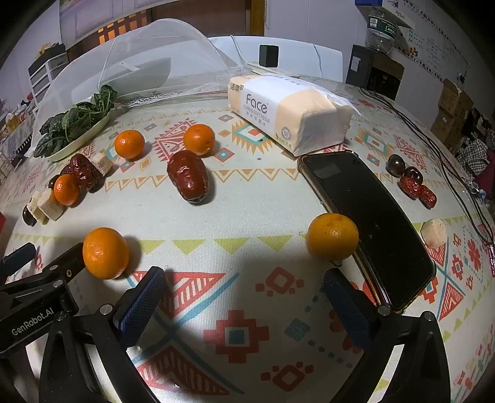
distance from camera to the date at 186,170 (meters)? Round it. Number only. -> 0.14
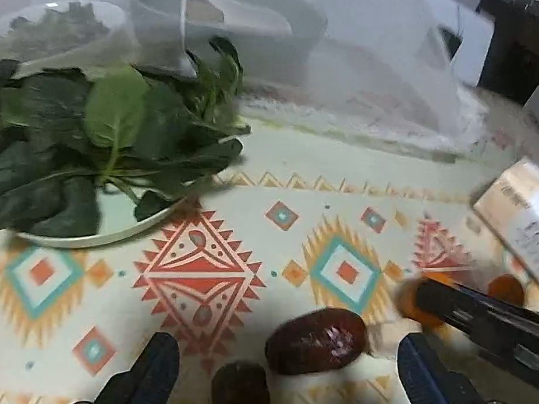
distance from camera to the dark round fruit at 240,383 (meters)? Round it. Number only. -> 0.14
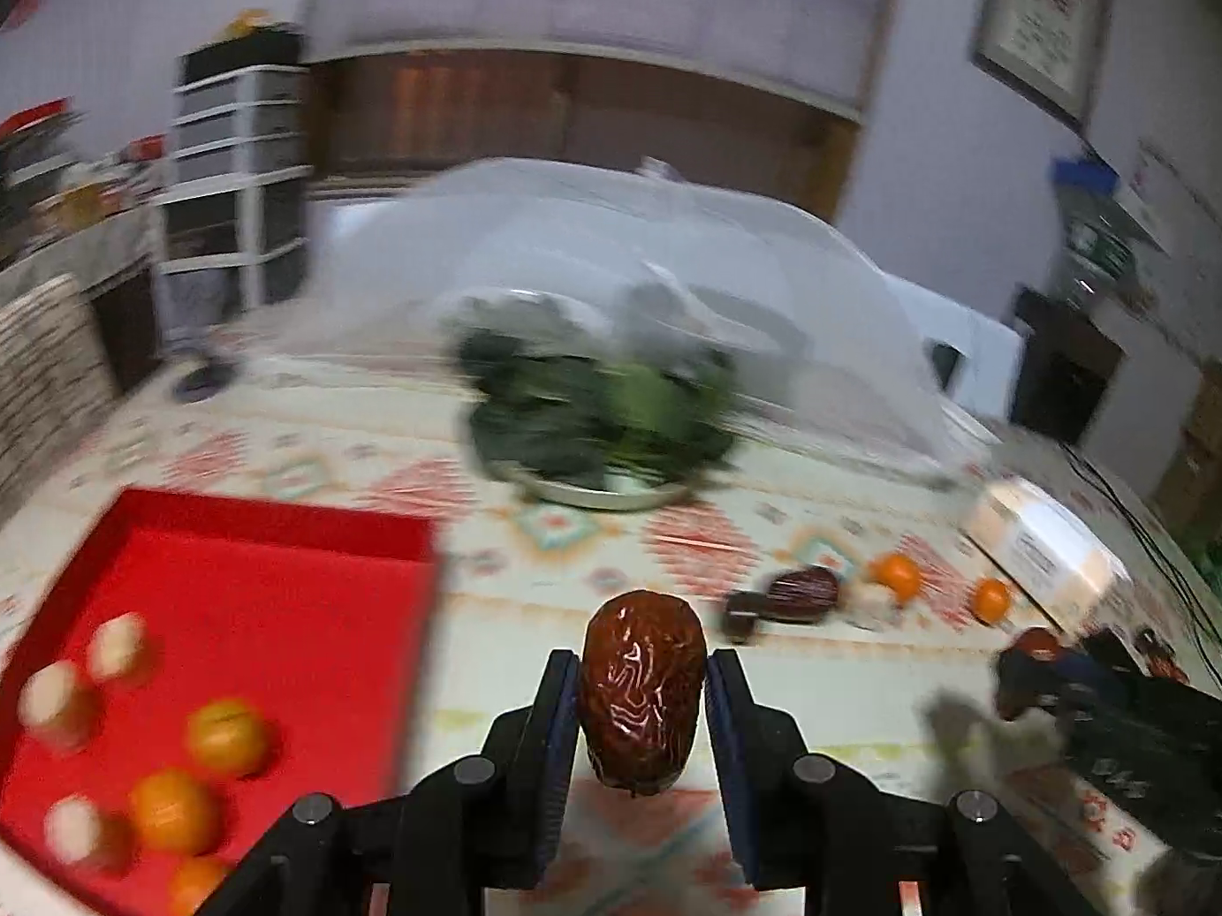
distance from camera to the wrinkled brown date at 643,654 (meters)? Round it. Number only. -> 0.11
